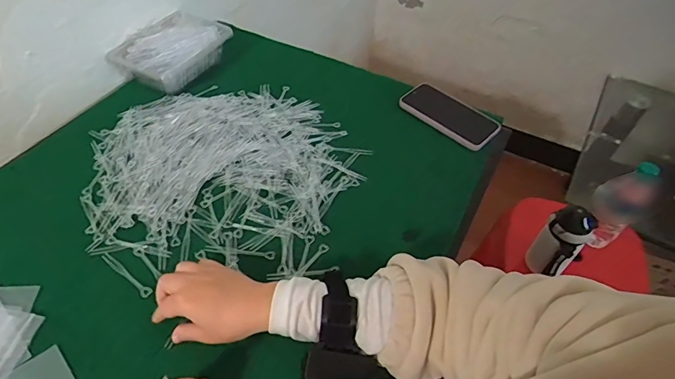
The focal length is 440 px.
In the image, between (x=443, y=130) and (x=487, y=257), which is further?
(x=487, y=257)

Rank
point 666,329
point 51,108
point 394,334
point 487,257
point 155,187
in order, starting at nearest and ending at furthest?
point 666,329
point 394,334
point 155,187
point 51,108
point 487,257

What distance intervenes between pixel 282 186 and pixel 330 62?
312 millimetres

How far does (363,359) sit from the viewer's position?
0.43m

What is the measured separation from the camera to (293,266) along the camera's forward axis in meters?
0.53

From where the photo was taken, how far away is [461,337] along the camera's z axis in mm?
382

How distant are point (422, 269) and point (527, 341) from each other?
0.13 meters

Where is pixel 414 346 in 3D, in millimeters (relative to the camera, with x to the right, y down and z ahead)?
(72, 147, 409)

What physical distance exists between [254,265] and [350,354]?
16.6 centimetres

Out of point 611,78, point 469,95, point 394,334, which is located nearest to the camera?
point 394,334

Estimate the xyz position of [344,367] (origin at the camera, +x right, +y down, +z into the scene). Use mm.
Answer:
(7, 173, 423)

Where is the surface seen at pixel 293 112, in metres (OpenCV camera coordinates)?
(-0.072, -0.124, 0.702)

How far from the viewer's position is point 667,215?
3.448 feet

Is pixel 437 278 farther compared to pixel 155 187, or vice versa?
pixel 155 187

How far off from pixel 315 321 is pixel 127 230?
0.28 meters

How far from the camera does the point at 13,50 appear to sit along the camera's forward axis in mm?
585

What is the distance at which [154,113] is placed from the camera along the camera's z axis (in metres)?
0.69

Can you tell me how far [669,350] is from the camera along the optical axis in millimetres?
236

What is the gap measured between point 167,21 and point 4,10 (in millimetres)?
246

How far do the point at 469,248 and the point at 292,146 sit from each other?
3.106ft

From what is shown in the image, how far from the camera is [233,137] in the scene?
65.1 cm

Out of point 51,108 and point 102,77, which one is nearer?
point 51,108

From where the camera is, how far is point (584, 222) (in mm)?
761
